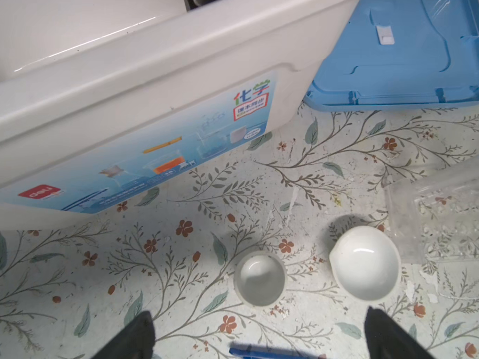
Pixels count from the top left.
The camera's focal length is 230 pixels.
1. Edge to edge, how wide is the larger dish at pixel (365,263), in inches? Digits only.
2.6
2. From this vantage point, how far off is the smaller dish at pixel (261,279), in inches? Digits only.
8.8
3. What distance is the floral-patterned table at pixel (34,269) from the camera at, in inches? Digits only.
8.8
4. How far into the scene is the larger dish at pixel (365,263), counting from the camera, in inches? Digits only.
9.1
